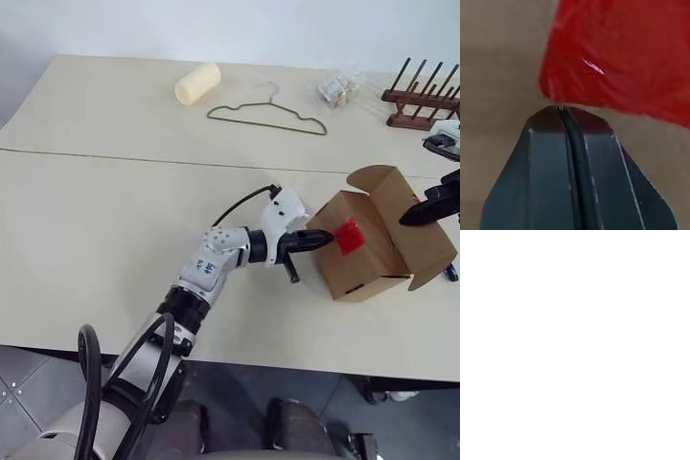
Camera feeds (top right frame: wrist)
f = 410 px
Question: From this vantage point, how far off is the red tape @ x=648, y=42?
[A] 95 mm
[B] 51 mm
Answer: A

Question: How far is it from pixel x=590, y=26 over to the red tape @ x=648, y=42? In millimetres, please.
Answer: 14 mm.

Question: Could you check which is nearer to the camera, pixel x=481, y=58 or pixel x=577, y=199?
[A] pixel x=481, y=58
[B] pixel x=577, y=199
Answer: B

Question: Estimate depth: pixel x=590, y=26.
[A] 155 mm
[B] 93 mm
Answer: B

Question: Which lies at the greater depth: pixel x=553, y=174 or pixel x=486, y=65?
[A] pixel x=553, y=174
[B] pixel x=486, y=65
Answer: B

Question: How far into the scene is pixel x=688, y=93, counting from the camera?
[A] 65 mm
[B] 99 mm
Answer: B

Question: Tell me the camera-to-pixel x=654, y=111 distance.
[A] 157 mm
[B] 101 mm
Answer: B

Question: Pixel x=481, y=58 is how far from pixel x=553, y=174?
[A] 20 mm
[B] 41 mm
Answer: B

